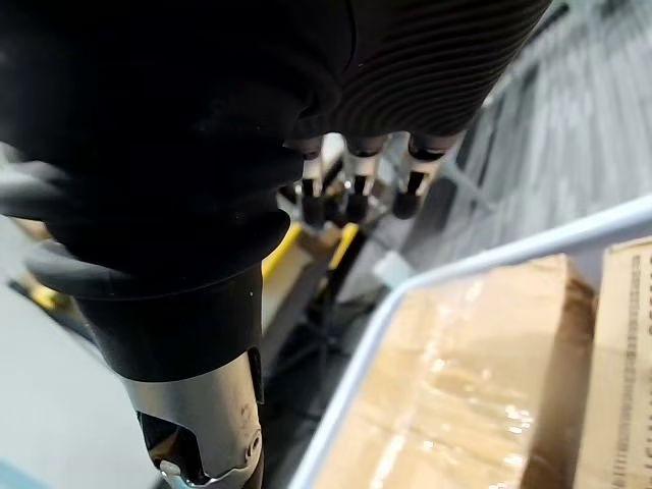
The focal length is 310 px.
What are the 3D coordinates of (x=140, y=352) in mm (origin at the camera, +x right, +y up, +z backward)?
(-35, -19, -61)

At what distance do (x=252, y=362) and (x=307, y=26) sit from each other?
0.230 feet

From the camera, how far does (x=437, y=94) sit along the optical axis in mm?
73

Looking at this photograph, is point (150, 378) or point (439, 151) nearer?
point (150, 378)

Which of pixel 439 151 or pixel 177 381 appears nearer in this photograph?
pixel 177 381

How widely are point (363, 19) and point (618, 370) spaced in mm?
139

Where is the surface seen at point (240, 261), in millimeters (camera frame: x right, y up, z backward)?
(-14, -1, -58)

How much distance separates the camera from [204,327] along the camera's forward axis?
62mm

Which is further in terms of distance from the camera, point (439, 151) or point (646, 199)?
point (646, 199)

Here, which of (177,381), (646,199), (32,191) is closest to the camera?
(32,191)

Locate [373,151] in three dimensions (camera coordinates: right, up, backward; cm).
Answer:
(2.2, 4.1, -12.1)

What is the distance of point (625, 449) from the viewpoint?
0.093 meters

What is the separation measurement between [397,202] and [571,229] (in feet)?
0.443

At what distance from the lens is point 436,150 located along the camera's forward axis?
0.102 metres

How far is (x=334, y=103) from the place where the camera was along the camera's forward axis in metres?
0.066

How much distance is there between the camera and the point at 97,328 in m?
0.061

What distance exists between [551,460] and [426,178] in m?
0.123

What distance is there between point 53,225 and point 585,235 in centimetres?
24.5

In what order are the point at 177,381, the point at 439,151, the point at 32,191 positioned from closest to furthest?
1. the point at 32,191
2. the point at 177,381
3. the point at 439,151

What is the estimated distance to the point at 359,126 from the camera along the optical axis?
8.7 centimetres

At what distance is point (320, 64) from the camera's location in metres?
0.054

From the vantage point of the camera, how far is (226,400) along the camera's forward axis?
75 mm
